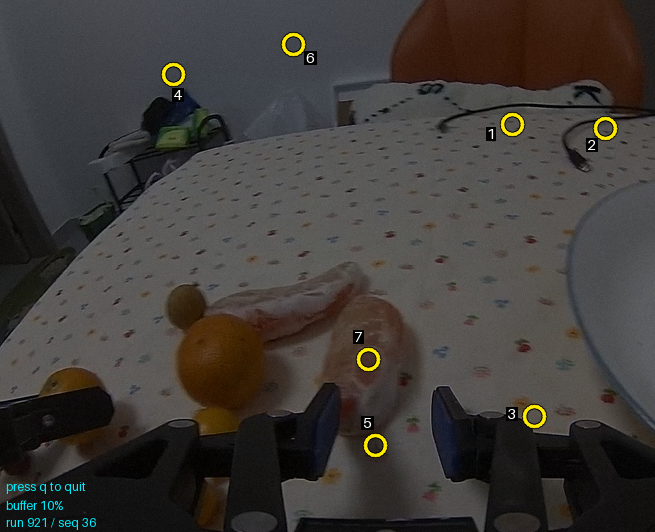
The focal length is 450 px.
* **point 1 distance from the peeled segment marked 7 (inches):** 13.0
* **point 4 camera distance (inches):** 69.6
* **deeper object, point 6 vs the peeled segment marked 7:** point 6
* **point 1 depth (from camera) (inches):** 15.6
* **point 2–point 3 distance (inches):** 13.2
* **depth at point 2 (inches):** 14.0
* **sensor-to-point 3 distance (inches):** 6.0
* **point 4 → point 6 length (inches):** 22.8
